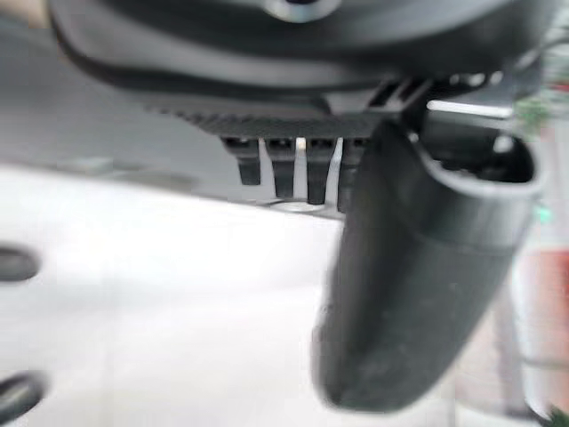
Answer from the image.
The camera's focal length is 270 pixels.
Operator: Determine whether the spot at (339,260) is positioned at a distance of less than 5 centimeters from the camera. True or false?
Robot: False
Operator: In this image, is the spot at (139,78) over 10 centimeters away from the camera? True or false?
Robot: False
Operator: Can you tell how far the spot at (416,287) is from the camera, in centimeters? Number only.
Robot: 6.1
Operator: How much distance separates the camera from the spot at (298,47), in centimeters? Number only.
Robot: 4.8
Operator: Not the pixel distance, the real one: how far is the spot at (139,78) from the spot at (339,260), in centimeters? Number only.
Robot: 6.5
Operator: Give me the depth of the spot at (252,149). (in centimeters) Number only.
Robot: 11.4
